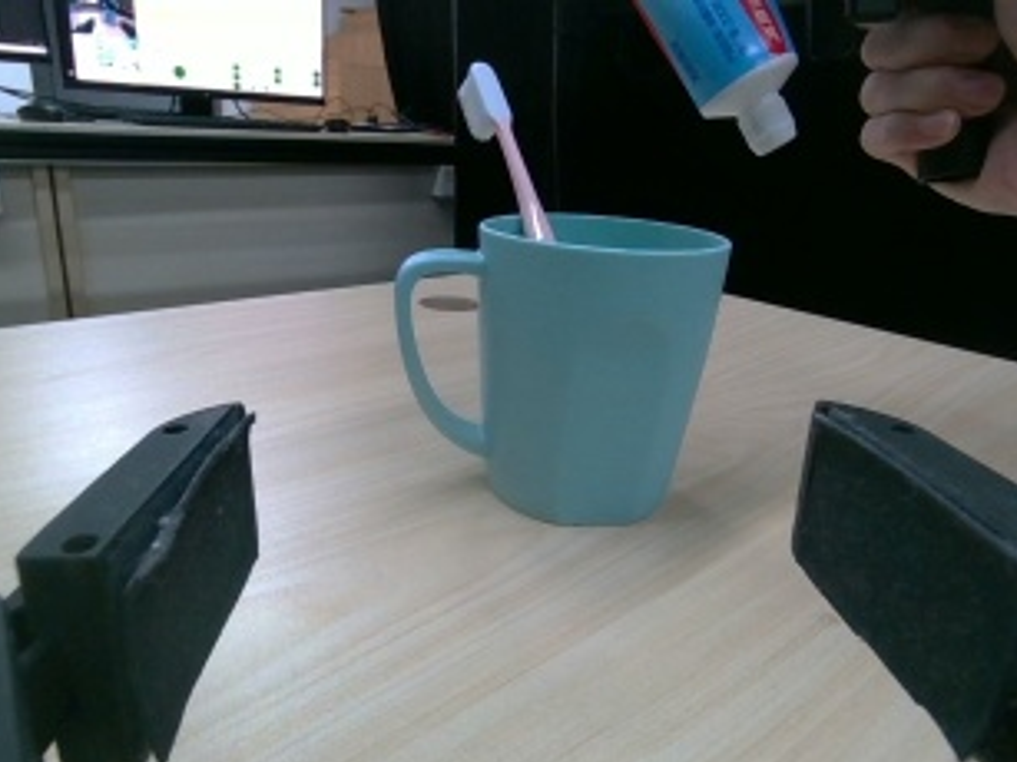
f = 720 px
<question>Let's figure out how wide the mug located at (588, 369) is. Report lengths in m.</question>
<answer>Approx. 0.11 metres</answer>
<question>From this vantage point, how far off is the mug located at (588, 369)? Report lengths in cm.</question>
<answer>Approx. 23 centimetres</answer>
